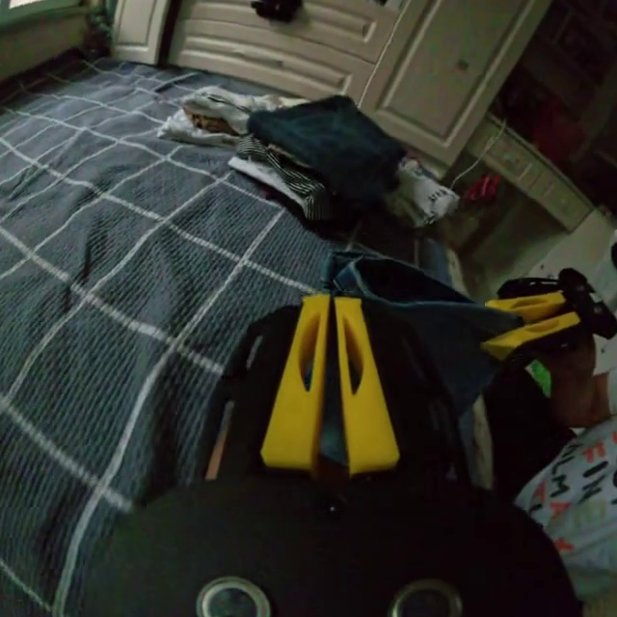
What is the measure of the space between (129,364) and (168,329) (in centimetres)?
8.8

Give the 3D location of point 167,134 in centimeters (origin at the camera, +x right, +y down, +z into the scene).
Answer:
(-52.3, -61.4, 79.2)

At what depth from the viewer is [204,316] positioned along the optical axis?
0.48 metres

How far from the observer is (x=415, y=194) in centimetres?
90.9

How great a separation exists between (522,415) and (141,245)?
1044 millimetres

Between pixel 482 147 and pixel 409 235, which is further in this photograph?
pixel 482 147

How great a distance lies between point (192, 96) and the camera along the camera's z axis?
76.0 centimetres

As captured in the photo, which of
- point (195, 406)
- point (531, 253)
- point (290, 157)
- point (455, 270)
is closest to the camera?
point (195, 406)

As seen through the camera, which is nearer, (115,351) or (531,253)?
(115,351)

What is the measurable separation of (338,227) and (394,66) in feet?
3.67

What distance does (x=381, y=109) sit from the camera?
4.100 feet

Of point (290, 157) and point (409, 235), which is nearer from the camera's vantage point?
point (290, 157)

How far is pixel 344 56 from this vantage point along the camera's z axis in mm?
1057

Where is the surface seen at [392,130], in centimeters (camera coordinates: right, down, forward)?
(47.0, -103.0, 132.5)

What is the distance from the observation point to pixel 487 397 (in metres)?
0.60

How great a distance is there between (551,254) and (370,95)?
1.85 meters

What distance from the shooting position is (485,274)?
2448mm

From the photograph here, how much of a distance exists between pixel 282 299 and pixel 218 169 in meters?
0.52

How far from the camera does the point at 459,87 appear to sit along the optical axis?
3.342 feet

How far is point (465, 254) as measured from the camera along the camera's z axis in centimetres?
250.8

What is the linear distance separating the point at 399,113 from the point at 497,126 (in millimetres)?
610

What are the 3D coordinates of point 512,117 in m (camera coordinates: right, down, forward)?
(1.419, -1.367, 1.286)

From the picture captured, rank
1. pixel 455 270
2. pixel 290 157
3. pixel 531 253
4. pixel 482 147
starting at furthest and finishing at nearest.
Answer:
pixel 531 253
pixel 482 147
pixel 455 270
pixel 290 157
